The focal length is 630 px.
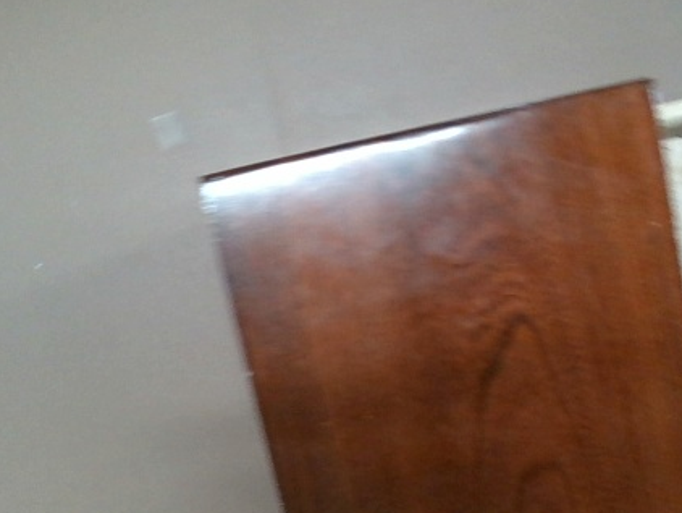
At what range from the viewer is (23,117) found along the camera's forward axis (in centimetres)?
55.9

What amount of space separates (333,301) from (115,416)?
31.8cm

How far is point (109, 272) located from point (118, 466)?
0.178 meters

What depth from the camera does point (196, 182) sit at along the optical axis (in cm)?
55.9

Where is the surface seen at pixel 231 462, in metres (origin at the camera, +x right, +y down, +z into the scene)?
(-0.100, 0.189, 0.564)

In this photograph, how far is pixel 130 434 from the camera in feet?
1.851

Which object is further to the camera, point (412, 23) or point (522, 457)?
point (412, 23)

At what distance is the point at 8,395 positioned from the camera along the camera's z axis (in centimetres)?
56.4

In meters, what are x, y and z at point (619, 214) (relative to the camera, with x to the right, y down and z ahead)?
(0.156, -0.023, 0.348)

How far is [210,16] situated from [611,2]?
0.346m

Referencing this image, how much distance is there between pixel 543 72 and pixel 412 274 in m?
0.299

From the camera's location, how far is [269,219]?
0.349 meters

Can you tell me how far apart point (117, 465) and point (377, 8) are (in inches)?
18.39

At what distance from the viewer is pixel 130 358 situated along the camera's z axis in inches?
22.15

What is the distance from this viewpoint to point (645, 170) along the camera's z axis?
13.66 inches

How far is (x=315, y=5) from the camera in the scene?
55.5cm

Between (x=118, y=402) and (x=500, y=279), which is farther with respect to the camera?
(x=118, y=402)

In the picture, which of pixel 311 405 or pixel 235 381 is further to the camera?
pixel 235 381

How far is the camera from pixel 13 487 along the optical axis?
1.857 ft

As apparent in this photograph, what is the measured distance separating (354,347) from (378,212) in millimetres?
76

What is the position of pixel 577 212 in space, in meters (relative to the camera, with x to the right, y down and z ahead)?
(0.132, -0.024, 0.348)
